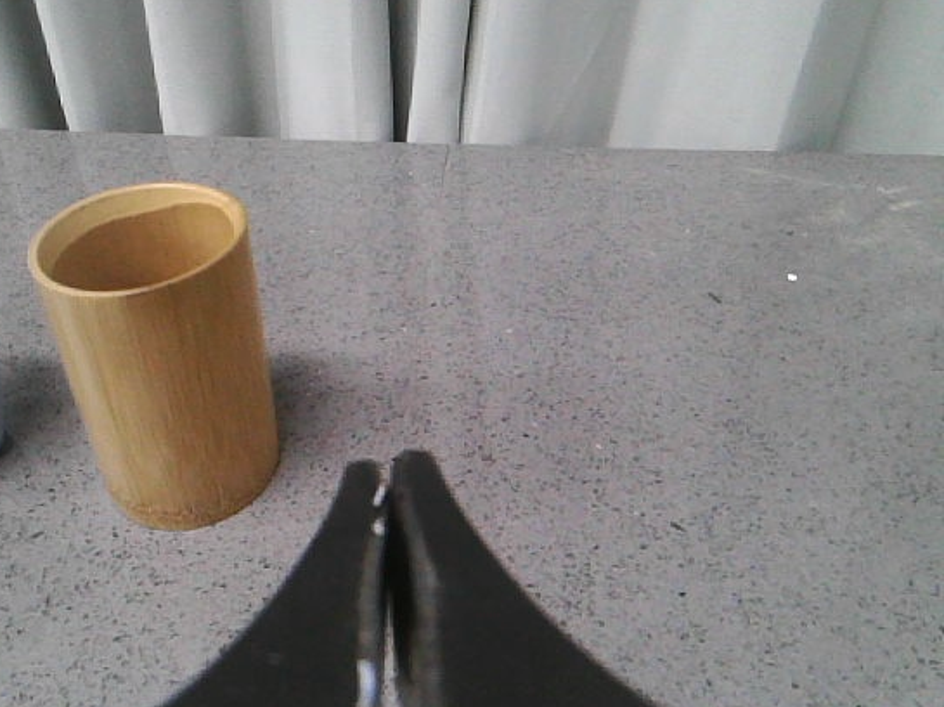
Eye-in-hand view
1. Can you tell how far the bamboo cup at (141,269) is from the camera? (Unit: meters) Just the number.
0.370
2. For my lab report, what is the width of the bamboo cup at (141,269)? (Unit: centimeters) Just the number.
7.6
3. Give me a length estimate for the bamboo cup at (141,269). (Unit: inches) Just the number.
5.8
